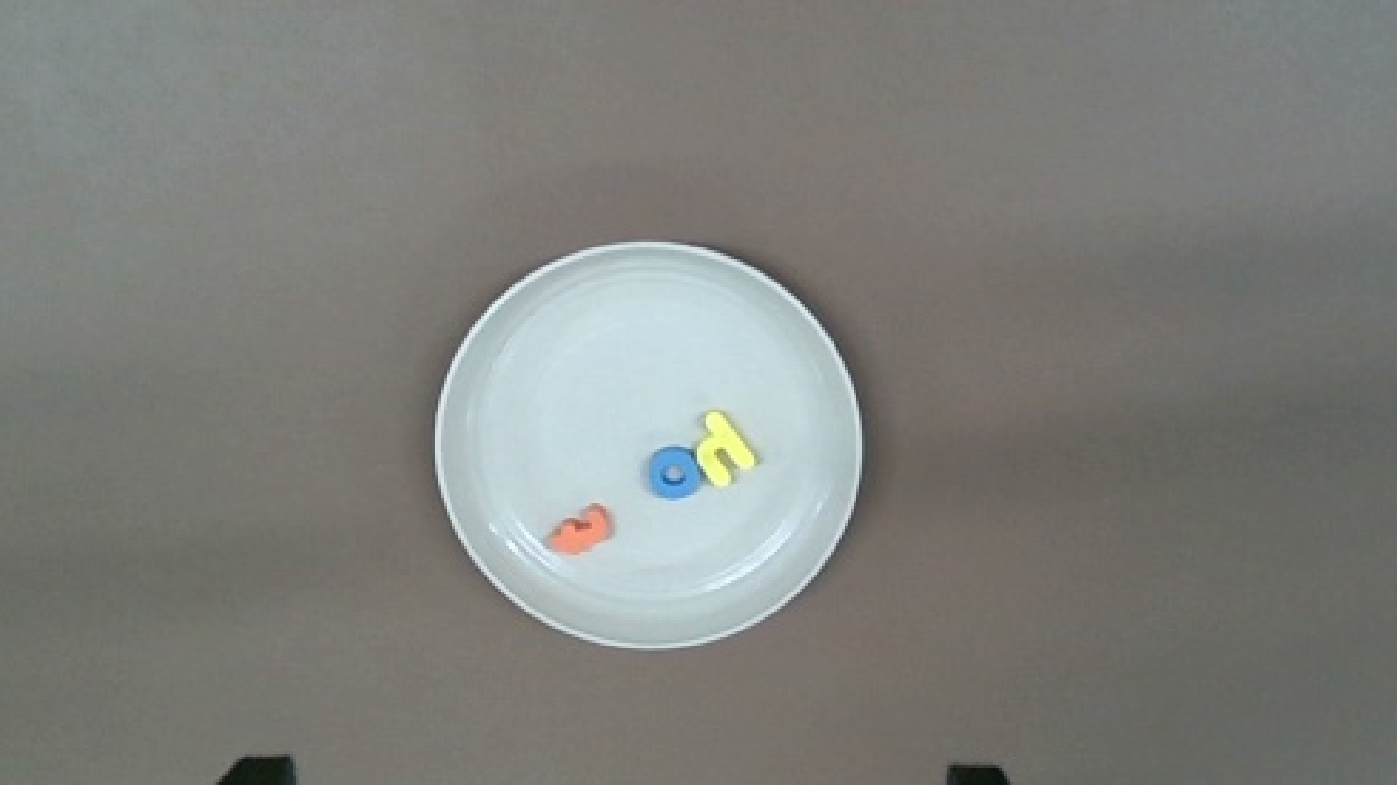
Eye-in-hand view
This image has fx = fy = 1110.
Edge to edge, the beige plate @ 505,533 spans 0.199 m.
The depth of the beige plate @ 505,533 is 0.537 m.
